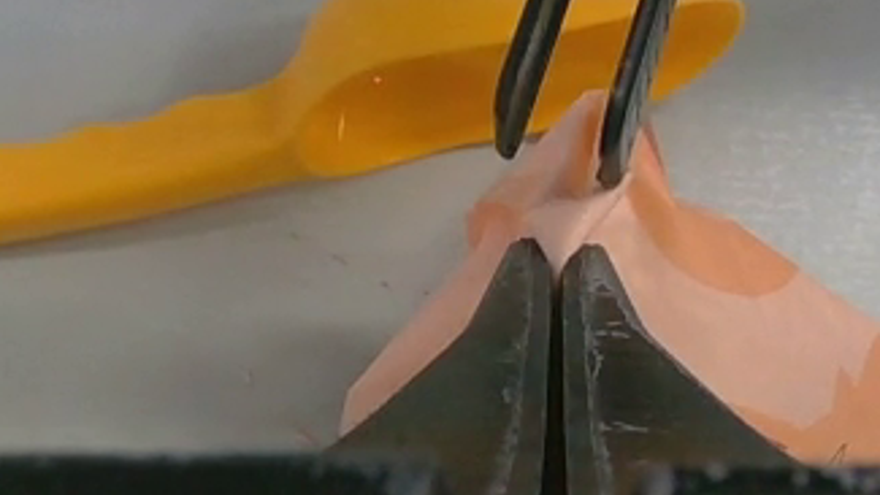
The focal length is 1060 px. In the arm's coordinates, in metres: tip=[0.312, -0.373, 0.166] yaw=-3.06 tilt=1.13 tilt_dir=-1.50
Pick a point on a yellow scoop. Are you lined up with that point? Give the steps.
Yellow scoop: at (239, 136)
Spot straight below the gripper: (560, 325)
Gap right in the image ≈ -0.082 m
Gap up in the image ≈ 0.047 m
Image right, in the arm's axes = (cos(yaw), sin(yaw)) = (cos(-3.06), sin(-3.06)) = (-0.997, -0.082)
Image up, in the arm's axes = (-sin(yaw), cos(yaw)) = (0.082, -0.997)
Move = gap right × image right + gap up × image up = -0.082 × (-0.997, -0.082) + 0.047 × (0.082, -0.997) = (0.086, -0.040) m
Target = tip + move = (0.312, -0.373) + (0.086, -0.040) = (0.398, -0.413) m
Length of the move = √(0.086² + (-0.040)²) = 0.095 m
Lined up (within 0.02 m)? 0.095 ≥ 0.02, so no
